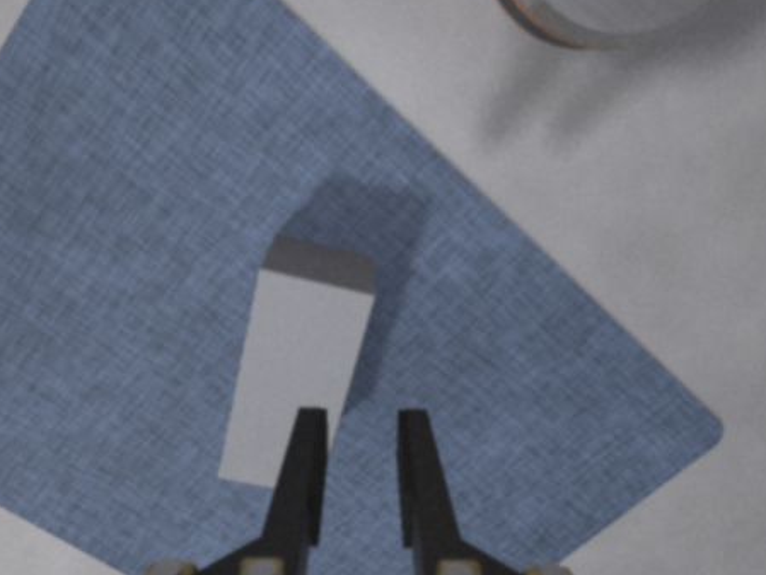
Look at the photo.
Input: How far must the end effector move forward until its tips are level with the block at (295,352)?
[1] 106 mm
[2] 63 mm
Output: 2
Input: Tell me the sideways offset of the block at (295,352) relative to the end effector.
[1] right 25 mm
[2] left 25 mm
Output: 2
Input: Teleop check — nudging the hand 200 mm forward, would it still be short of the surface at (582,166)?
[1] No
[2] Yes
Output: 1
